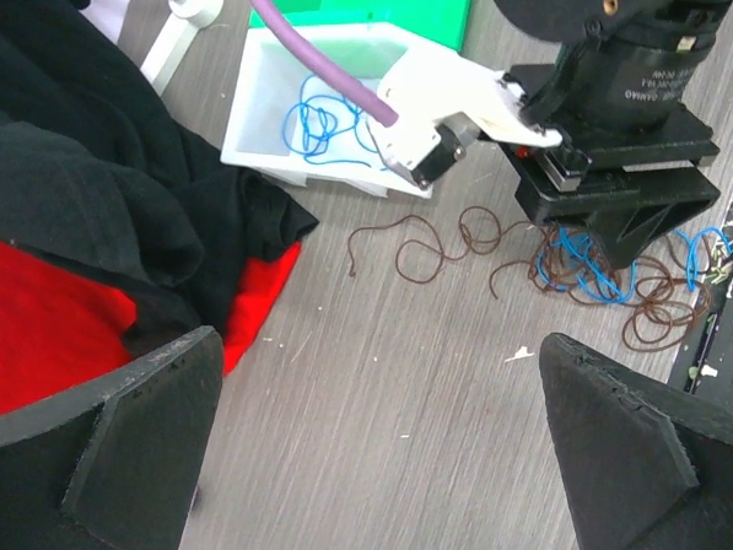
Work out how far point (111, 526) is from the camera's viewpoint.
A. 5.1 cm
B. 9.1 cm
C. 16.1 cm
B.
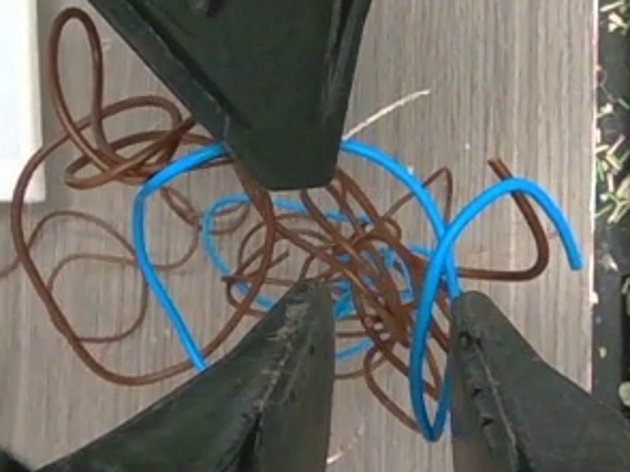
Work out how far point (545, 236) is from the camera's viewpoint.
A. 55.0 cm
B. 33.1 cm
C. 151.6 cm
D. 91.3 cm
B.
